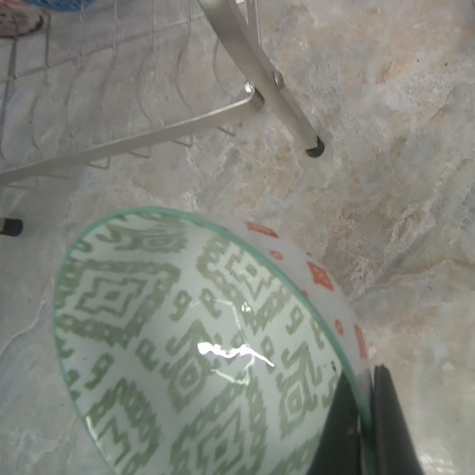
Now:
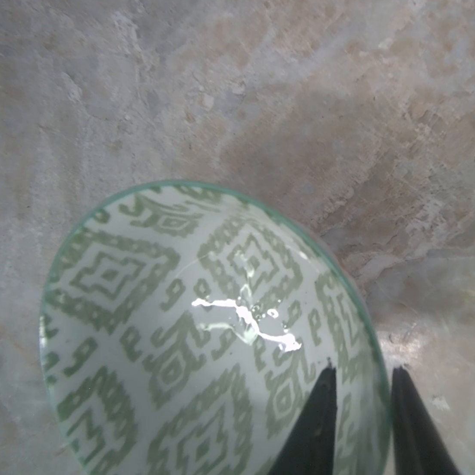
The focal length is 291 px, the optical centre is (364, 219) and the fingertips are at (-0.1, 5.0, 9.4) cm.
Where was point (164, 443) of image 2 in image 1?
[185, 445]
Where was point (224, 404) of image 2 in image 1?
[240, 406]
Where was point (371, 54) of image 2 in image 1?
[319, 190]
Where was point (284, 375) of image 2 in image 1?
[293, 377]
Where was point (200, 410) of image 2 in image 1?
[218, 411]
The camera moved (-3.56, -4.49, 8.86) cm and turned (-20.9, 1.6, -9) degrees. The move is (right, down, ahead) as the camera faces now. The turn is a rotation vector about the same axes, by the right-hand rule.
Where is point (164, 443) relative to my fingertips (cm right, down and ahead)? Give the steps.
Same point in image 1: (185, 445)
Lens distortion: small
With the camera's turn undone = (185, 445) rotated by (20.9, -1.6, 9) degrees = (183, 285)
Shift in y = 285 - 443 = -158 px
Pixels from centre = 285 - 219 = 66 px
Depth = (focal length * move down - pixels from centre * move ahead) / shift = (291 * (-4.49) - 66 * 8.86) / (-158) = (-1306.59 - 584.76) / (-158) = -1891.35 / (-158) = 12.0 cm
Right of the camera ≈ -8.2 cm
Down from the camera ≈ 8.7 cm
From the fingertips = (right, down, depth) - fingertips = (-8.2, 8.7, 12.0) - (-0.1, 5.0, 9.4) = (-8.1, 3.7, 2.6) cm
Between the fingers? no
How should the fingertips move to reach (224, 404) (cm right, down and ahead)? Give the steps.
Same point in image 1: (240, 406)
Lens distortion: small
With the camera's turn undone = (240, 406) rotated by (20.9, -1.6, 9) degrees = (231, 263)
Shift in y = 263 - 404 = -141 px
Pixels from centre = 263 - 219 = 44 px
Depth = (focal length * move down - pixels from centre * move ahead) / shift = (291 * (-4.49) - 44 * 8.86) / (-141) = (-1306.59 - 389.84) / (-141) = -1696.43 / (-141) = 12.0 cm
Right of the camera ≈ -5.8 cm
Down from the camera ≈ 7.1 cm
From the fingertips = (right, down, depth) - fingertips = (-5.8, 7.1, 12.0) - (-0.1, 5.0, 9.4) = (-5.7, 2.1, 2.6) cm
Between the fingers? no
